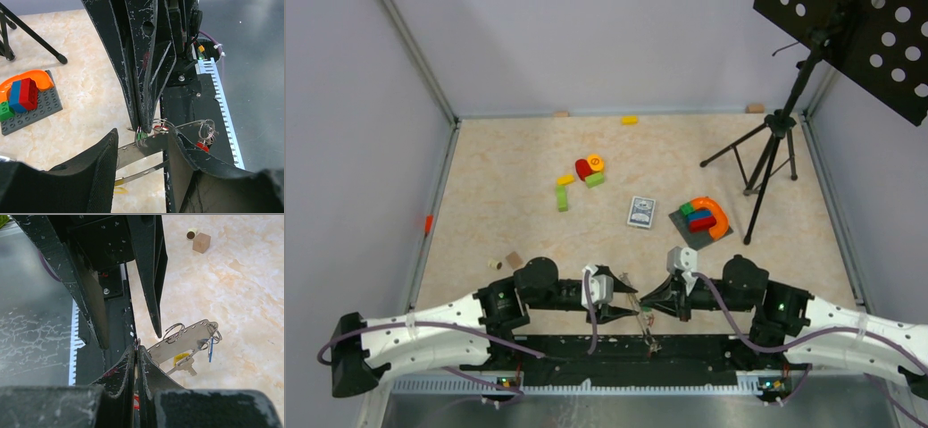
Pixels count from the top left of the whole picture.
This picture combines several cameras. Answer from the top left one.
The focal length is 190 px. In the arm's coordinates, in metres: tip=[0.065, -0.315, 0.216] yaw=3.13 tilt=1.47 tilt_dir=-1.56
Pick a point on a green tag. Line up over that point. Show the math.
Green tag: pixel (141, 135)
Going straight down, the gripper lands at: (144, 132)
Offset right in the picture ≈ -0.003 m
Offset up in the picture ≈ 0.001 m
Picture right, in the arm's axes = (cos(yaw), sin(yaw)) = (cos(3.13), sin(3.13)) = (-1.000, 0.012)
Picture up, in the arm's axes = (-sin(yaw), cos(yaw)) = (-0.012, -1.000)
Move = offset right × picture right + offset up × picture up = -0.003 × (-1.000, 0.012) + 0.001 × (-0.012, -1.000) = (0.003, -0.001) m
Target = tip + move = (0.065, -0.315) + (0.003, -0.001) = (0.068, -0.316) m
Length of the move = √(0.003² + (-0.001)²) = 0.003 m
Lined up already (within 0.02 m)? 0.003 < 0.02, so yes
